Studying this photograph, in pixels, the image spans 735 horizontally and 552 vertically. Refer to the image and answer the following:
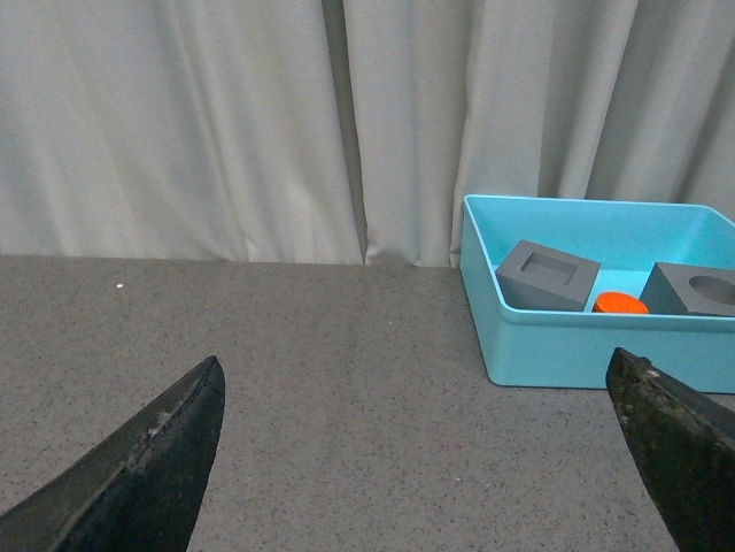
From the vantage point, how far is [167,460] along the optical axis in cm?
7.4

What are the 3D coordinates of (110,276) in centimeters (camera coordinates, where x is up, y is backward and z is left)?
(0.9, -59.7, 33.6)

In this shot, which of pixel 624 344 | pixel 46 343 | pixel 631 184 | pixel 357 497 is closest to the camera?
pixel 357 497

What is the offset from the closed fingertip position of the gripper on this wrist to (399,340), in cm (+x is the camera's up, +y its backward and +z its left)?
(-4.5, -40.6, -2.5)

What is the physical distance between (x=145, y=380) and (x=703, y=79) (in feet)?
2.286

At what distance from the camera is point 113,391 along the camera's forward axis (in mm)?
436

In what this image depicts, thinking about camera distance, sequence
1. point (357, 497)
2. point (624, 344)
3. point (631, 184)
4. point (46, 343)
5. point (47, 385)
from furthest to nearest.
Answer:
point (631, 184)
point (46, 343)
point (47, 385)
point (624, 344)
point (357, 497)

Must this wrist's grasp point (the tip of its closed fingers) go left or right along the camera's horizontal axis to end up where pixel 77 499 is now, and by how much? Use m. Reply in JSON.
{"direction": "left", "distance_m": 0.049}

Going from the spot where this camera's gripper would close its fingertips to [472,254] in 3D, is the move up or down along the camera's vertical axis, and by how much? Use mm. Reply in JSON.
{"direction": "up", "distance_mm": 52}

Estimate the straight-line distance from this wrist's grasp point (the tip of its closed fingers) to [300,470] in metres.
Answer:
0.310

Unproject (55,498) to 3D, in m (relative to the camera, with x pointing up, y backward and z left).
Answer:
(-0.029, -0.061, 0.042)

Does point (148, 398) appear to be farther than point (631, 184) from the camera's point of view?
No

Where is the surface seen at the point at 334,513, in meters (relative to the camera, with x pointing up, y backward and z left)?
(-0.173, -0.344, 0.025)

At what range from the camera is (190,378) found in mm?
87

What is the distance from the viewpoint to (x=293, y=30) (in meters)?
0.471

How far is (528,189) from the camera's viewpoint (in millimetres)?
584

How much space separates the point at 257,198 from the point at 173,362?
9.19 inches

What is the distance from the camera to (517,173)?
1.865 feet

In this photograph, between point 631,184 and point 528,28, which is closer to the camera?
point 528,28

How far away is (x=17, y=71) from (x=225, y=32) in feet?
0.785

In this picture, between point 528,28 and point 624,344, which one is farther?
point 528,28

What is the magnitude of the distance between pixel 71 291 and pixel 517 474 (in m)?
0.548

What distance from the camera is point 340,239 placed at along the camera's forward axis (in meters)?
0.618

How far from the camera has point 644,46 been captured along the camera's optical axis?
0.508m

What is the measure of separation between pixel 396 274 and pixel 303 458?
0.982 ft

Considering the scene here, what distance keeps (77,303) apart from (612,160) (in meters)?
0.690

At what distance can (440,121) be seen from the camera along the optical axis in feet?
1.783
